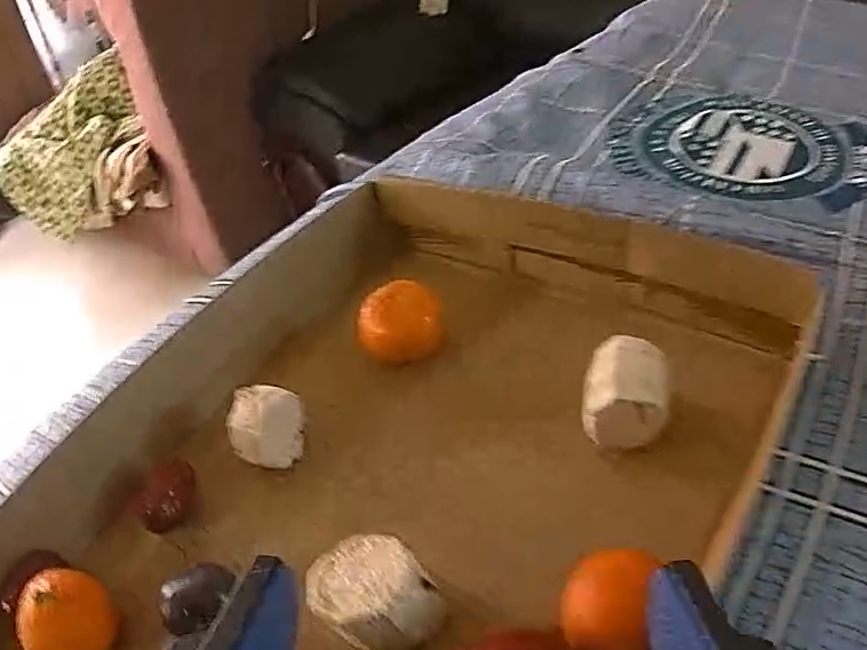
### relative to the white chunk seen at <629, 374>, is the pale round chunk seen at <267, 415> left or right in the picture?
Left

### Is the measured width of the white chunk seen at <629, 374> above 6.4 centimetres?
No

